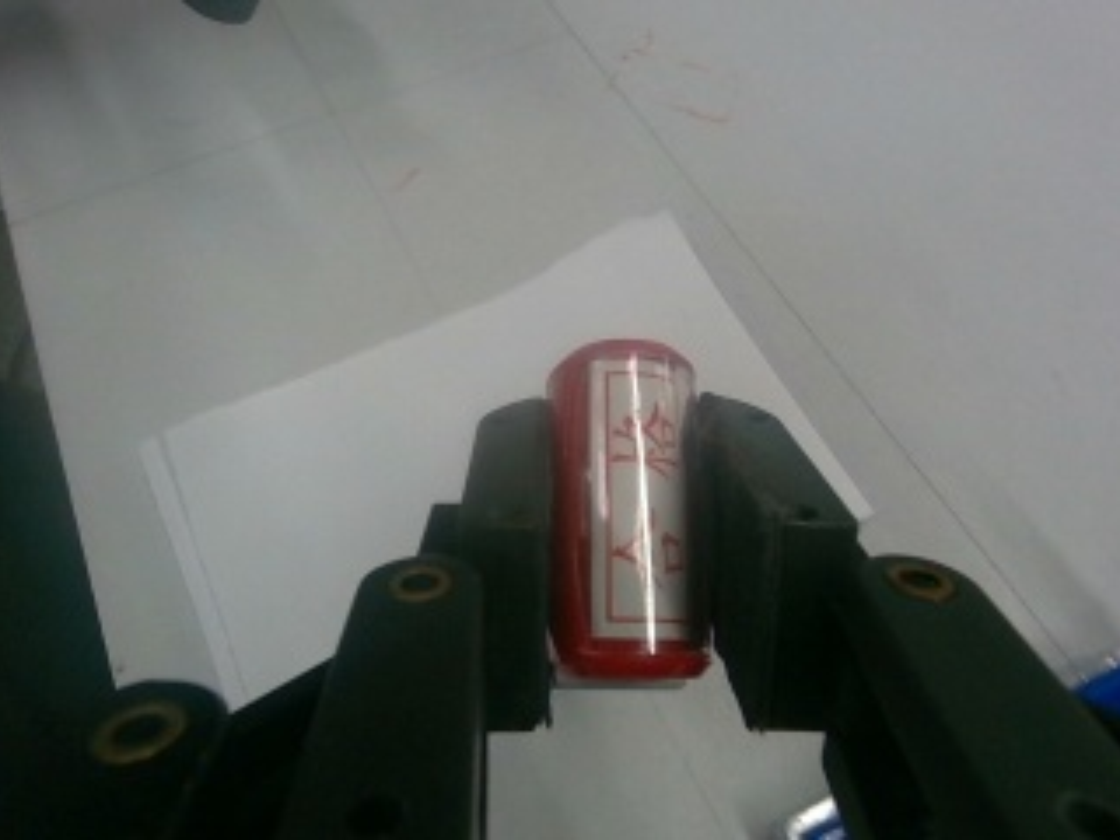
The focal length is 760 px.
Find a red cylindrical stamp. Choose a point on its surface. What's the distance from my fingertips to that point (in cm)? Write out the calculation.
Where the fingertips would meet: at (615, 463), depth ≈ 11.2 cm
Red cylindrical stamp: at (621, 386), depth ≈ 9.5 cm
Forward = object depth - fingertip depth = 9.5 - 11.2 = -1.7 cm
Right of the fingertips ≈ -0.1 cm
Down from the fingertips ≈ -1.1 cm
Straight-line distance = √(forward² + right² + down²) = √((-1.7)² + (-0.1)² + (-1.1)²) = 2.0 cm
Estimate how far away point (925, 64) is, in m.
0.269
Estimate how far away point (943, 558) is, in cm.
18.6
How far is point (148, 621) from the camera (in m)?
0.178
